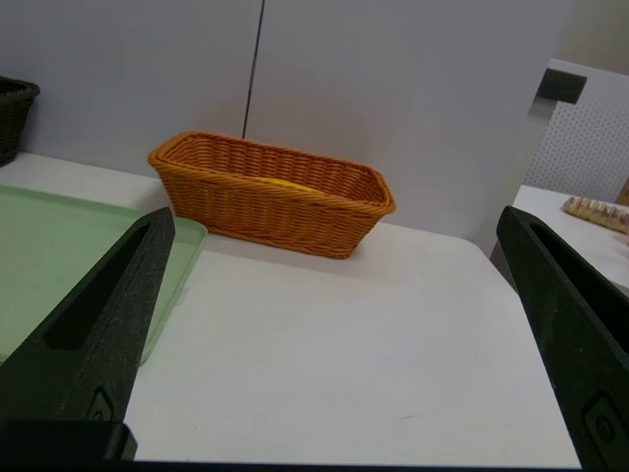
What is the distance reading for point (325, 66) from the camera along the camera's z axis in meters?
0.596

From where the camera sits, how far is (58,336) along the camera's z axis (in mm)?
74

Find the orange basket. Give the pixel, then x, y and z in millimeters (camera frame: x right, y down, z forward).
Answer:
(268, 196), at (-52, -44, 474)

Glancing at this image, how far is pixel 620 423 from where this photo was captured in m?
0.071

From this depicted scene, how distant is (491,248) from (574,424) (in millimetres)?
690

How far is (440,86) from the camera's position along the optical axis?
611 mm

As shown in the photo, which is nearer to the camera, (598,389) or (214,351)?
(598,389)

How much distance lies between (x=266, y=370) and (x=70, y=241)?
253 millimetres

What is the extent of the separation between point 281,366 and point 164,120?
0.447 meters

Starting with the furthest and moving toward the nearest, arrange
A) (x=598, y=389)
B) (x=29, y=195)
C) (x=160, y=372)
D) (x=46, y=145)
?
(x=46, y=145) → (x=29, y=195) → (x=160, y=372) → (x=598, y=389)

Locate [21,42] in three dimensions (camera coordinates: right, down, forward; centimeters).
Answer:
(-41.1, -27.1, 57.7)

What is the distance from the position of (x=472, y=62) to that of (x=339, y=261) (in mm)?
340

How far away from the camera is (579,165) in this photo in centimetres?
144.8

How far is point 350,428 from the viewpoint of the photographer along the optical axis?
0.295 m

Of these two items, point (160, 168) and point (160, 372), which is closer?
point (160, 372)

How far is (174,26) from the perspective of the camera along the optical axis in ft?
1.874

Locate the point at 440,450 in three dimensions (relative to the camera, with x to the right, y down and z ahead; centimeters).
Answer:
(8.7, 14.9, 29.5)

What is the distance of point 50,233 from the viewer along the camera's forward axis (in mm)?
427
